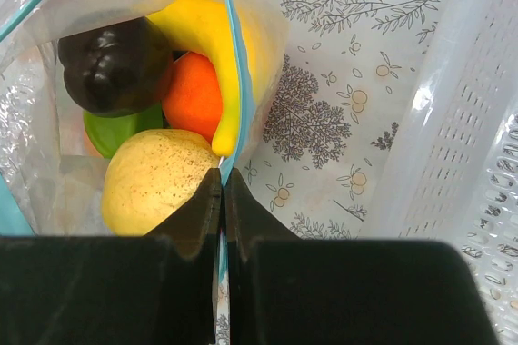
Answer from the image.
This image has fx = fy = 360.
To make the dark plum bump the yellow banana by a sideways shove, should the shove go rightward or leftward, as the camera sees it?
Rightward
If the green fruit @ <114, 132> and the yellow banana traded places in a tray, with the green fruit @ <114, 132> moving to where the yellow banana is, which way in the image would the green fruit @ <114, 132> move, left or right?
Right
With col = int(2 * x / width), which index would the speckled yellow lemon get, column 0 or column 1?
Column 0
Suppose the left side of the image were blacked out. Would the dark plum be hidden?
Yes
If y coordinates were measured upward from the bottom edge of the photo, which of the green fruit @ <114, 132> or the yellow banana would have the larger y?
The yellow banana
